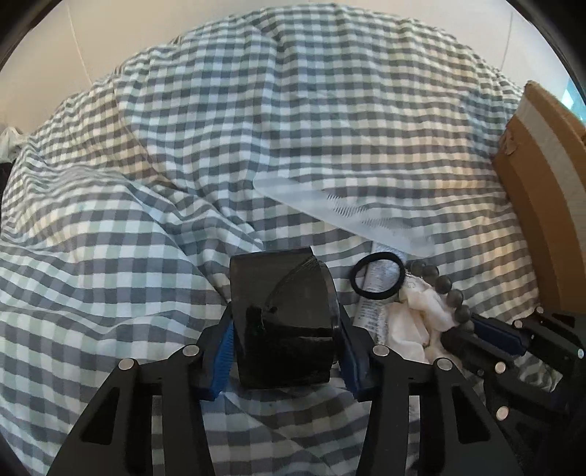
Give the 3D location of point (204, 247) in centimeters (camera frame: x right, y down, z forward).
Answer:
(-5.5, -0.2, 14.9)

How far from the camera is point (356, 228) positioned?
0.169m

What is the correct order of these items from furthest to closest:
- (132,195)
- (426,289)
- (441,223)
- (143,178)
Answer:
1. (143,178)
2. (441,223)
3. (132,195)
4. (426,289)

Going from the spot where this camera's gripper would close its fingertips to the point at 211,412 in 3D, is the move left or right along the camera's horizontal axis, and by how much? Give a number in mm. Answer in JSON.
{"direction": "left", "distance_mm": 31}

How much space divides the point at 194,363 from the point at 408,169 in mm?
234

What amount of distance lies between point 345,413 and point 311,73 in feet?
0.912

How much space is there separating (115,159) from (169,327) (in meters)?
0.207

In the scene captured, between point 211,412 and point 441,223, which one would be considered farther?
point 441,223

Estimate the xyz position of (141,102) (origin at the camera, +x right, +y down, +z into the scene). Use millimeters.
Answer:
(-143, -148, 154)

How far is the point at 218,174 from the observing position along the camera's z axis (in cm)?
18.8

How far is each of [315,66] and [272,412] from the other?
28.9 cm

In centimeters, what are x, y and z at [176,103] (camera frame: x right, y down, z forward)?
(-10.7, -14.5, 16.9)

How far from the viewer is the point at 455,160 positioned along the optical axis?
0.184 metres

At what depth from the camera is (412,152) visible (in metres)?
0.191

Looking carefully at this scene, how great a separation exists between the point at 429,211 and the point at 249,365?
0.187 metres

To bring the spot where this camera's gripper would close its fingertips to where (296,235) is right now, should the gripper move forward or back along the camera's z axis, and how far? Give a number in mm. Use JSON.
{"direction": "forward", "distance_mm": 46}

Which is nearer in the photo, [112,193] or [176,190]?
[112,193]

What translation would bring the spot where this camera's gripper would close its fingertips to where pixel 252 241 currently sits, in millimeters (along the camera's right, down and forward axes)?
(-22, -41, 30)

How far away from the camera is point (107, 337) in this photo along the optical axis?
0.269ft

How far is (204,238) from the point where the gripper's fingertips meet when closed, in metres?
0.073

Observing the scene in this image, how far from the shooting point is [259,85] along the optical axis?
0.178m

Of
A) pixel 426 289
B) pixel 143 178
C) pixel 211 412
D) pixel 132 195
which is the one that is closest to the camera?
pixel 211 412

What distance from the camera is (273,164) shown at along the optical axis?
19.4cm

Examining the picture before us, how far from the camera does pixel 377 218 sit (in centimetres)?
17.0

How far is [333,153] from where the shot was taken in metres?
0.195

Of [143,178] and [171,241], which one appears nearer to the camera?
[171,241]

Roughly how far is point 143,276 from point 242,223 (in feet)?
0.293
